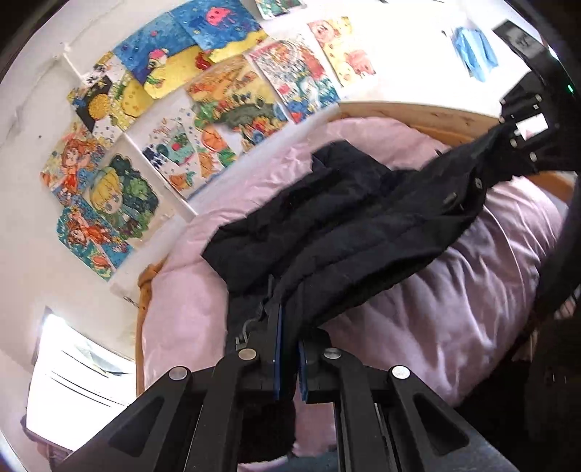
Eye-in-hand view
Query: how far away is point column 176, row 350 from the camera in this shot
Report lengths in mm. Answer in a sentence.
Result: The camera is separated from point column 176, row 350 by 379 mm.
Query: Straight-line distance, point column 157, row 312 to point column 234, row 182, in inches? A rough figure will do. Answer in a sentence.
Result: A straight line from point column 157, row 312 to point column 234, row 182 would be 22 in long.
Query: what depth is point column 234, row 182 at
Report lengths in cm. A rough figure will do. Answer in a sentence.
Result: The distance between the lens and point column 234, row 182 is 83 cm.
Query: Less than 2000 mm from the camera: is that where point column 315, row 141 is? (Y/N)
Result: Y
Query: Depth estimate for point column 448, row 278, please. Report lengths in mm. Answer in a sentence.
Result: Along the camera's viewing axis, point column 448, row 278 is 222 mm out.
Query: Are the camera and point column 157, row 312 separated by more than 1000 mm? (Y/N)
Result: N
